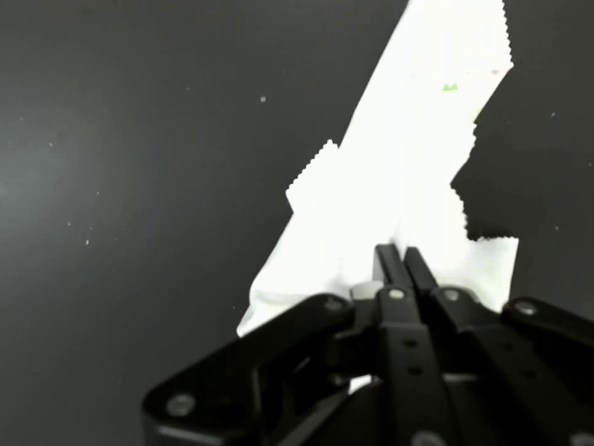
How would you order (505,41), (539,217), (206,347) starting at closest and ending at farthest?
(505,41) < (539,217) < (206,347)

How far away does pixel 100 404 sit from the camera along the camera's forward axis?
0.280 metres

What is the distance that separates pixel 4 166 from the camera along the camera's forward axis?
0.240 m

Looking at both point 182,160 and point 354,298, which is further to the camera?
point 182,160

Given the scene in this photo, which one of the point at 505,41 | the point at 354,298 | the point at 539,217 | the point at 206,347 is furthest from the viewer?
the point at 206,347

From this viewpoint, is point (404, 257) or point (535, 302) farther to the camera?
point (404, 257)

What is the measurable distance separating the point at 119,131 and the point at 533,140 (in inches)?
8.07

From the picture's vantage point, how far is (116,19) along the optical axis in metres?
0.216

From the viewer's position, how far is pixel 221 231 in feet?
0.797

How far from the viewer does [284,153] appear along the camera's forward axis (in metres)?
0.229

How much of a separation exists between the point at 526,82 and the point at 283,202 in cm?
13.1

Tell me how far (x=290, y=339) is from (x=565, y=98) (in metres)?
0.189

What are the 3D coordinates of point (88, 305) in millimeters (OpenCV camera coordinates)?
(-117, 47, 261)

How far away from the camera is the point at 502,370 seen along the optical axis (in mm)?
88

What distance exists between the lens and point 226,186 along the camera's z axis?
0.773 feet

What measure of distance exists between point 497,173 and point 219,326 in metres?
0.171

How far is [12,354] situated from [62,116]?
0.478 feet

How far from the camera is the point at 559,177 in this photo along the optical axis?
0.731 feet

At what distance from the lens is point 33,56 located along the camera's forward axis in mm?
223

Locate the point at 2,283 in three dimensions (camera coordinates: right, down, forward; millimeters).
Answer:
(-163, 34, 260)

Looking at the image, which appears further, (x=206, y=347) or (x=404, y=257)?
(x=206, y=347)

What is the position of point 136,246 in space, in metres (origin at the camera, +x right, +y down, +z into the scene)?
(-0.086, 0.013, 0.248)

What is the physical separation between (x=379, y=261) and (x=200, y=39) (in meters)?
0.138
